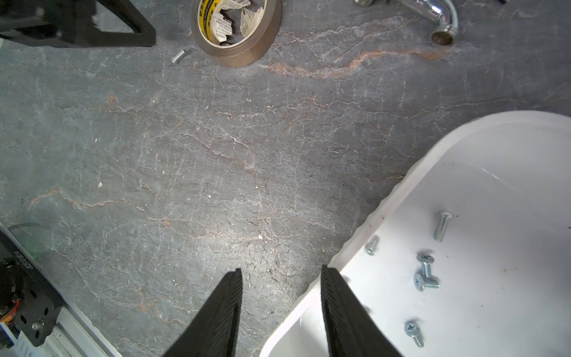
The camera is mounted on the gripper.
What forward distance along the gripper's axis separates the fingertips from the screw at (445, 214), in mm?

The remaining forward travel before the fingers are even with the screw at (445, 214) is 67 millimetres.

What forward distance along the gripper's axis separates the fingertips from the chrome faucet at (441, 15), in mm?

The remaining forward travel before the fingers are even with the chrome faucet at (441, 15) is 133 millimetres.

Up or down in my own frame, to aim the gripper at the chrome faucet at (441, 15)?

In the end effector's frame, the vertical direction toward the chrome faucet at (441, 15) is up.

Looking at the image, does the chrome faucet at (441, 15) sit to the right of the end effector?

yes

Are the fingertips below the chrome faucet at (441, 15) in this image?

Yes.

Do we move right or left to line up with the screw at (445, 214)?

In the photo, the screw at (445, 214) is found to the right of the gripper.

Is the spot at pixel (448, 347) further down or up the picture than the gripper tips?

In the picture, the spot at pixel (448, 347) appears further down.

